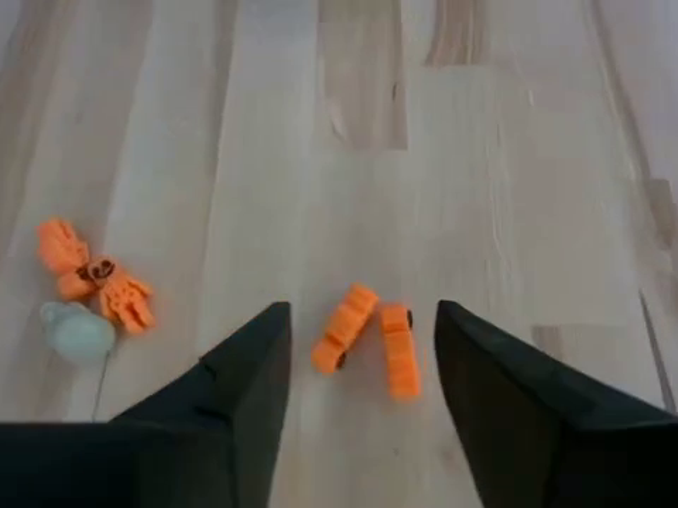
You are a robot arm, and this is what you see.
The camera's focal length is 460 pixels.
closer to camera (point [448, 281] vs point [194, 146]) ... Point [448, 281]
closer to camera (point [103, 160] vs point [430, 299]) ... Point [430, 299]
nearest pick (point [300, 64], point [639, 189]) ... Point [639, 189]
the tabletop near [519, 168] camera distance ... 20.3 cm
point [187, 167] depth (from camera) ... 21.0 cm
